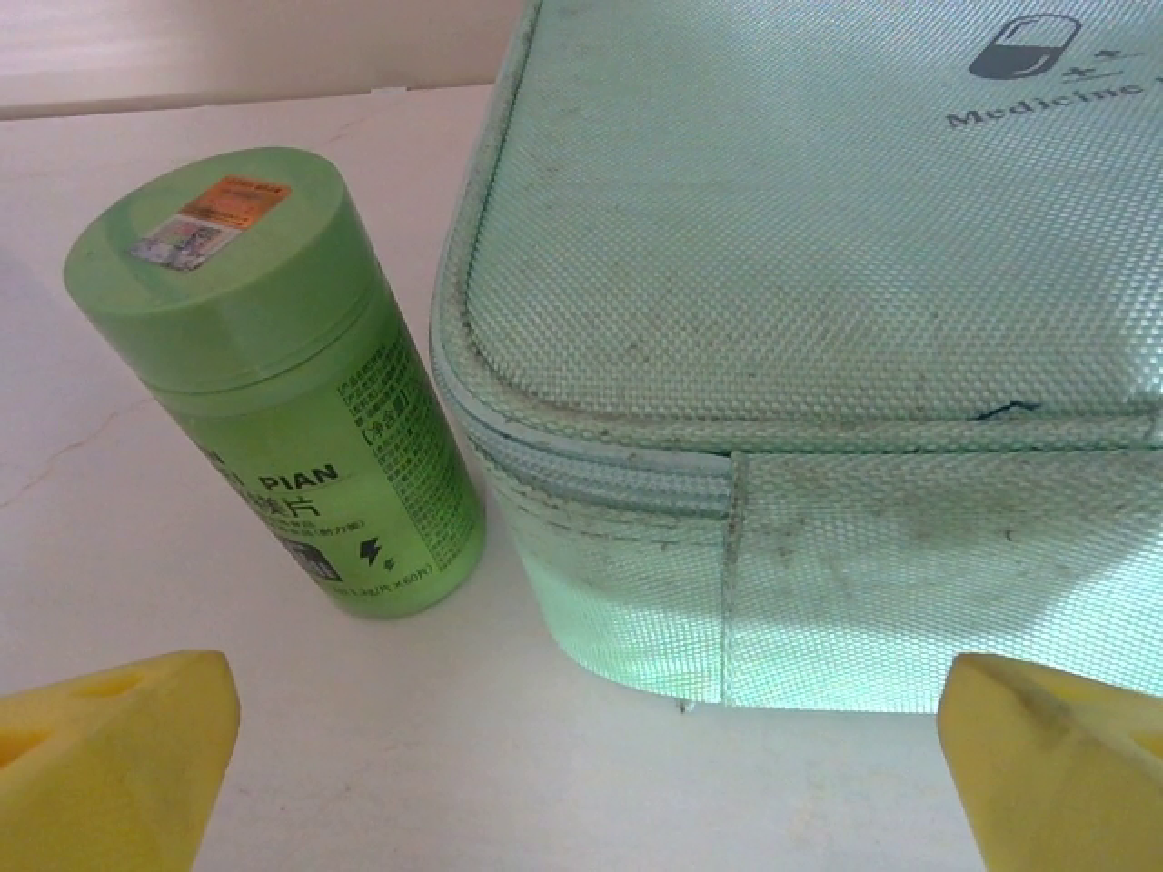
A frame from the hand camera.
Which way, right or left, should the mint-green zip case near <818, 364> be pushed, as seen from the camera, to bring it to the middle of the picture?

Left

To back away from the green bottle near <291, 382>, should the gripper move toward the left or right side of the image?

Right

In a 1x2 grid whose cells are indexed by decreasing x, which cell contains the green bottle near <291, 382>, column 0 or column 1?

Column 1

